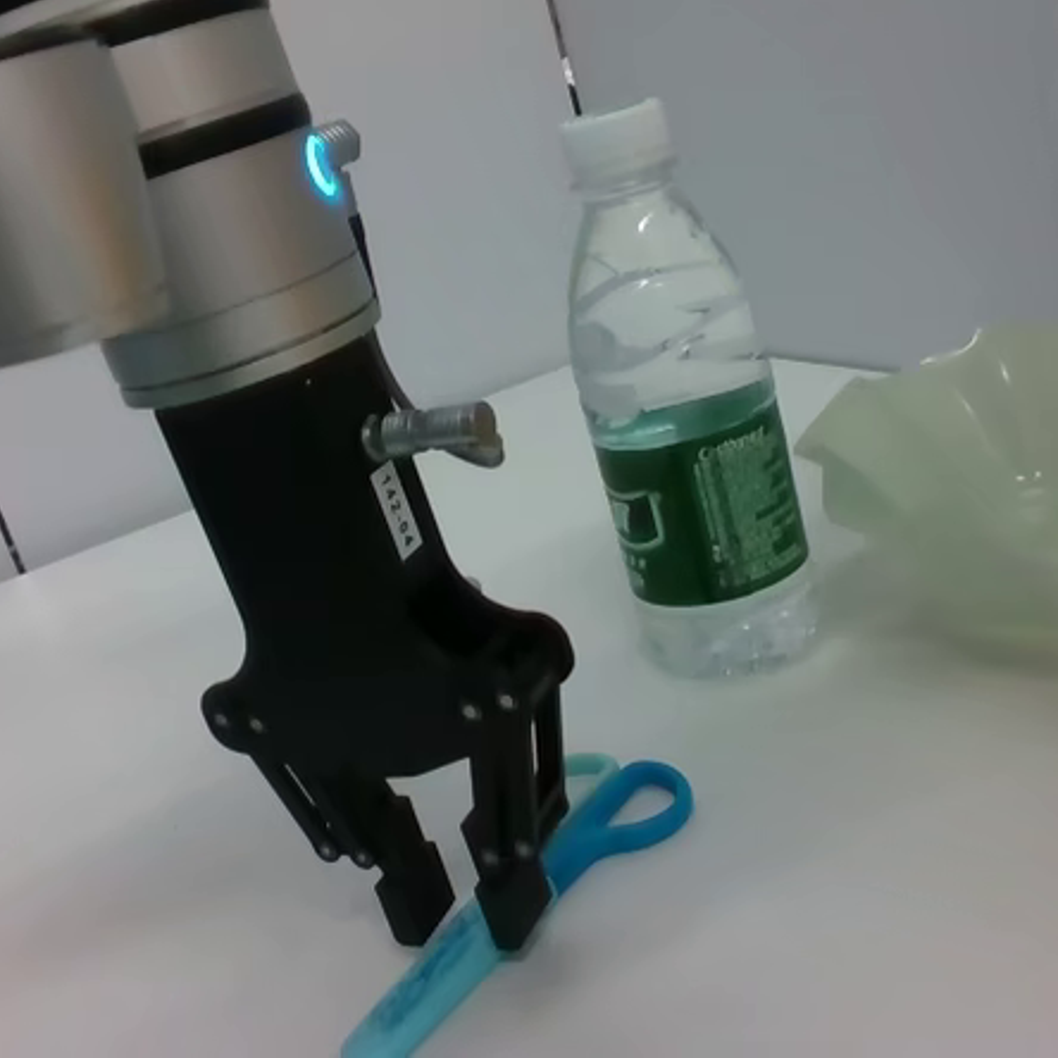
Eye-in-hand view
Input: If the robot picked up the pale green fruit plate located at (994,468), which horizontal direction would it need to carry it to reach the bottle?
A: right
B: left
Output: B: left
Input: With the gripper camera view in mind, would the bottle be wider than 0.075m?
A: No
B: Yes
Output: A: No
